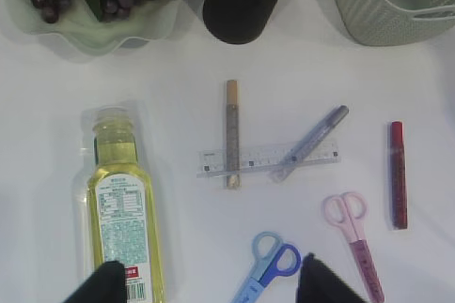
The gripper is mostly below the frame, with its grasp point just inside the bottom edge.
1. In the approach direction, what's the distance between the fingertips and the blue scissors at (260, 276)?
0.302 meters
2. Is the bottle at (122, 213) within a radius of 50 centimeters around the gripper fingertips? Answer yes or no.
yes
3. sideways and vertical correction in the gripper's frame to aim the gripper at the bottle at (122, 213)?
left: 0.077 meters, down: 0.111 meters
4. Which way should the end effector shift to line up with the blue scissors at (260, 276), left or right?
right
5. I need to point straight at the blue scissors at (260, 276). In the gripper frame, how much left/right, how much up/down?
right: 0.053 meters, down: 0.199 meters
